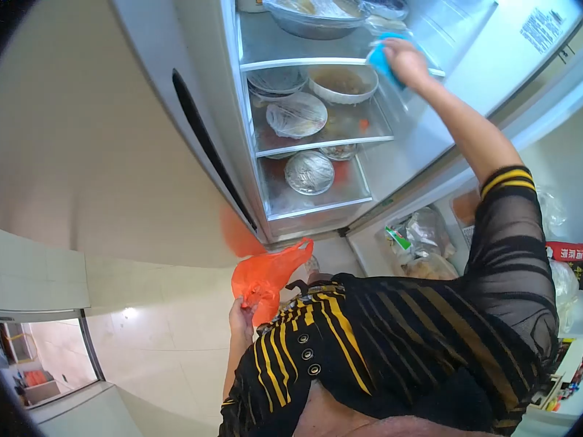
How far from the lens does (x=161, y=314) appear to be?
4.007 feet

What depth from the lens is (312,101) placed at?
61.8cm

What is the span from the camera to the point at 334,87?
24.52 inches

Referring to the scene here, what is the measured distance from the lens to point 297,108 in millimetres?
595

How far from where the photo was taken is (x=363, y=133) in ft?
2.494

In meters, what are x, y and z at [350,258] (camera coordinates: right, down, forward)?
(0.366, 0.251, 1.356)

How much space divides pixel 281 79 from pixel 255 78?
76 millimetres

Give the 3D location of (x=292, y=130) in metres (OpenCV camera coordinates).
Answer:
(0.001, -0.236, 0.568)

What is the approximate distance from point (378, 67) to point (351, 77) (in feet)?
1.077

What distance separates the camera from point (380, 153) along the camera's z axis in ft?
2.434

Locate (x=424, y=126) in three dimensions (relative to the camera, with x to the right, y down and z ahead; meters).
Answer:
(0.353, -0.249, 0.485)

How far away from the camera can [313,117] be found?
0.592 meters

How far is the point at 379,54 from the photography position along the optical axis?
31.3cm

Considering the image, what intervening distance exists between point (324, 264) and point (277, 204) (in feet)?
2.133

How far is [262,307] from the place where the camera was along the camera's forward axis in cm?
59.0
